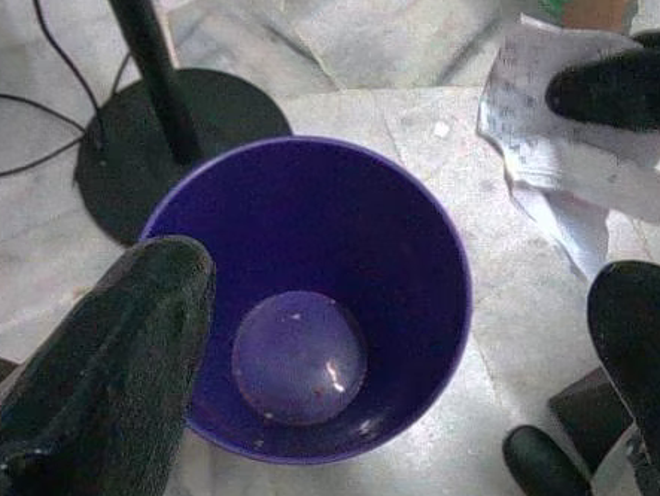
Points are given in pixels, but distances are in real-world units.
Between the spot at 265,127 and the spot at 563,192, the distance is 26.6 inches.
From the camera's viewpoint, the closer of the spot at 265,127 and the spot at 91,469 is the spot at 91,469.
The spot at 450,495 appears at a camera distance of 28.2 inches.
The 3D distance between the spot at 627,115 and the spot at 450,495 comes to 24.5 inches.
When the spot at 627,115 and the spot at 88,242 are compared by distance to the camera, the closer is the spot at 627,115.
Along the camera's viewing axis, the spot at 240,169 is 21.3 inches out.
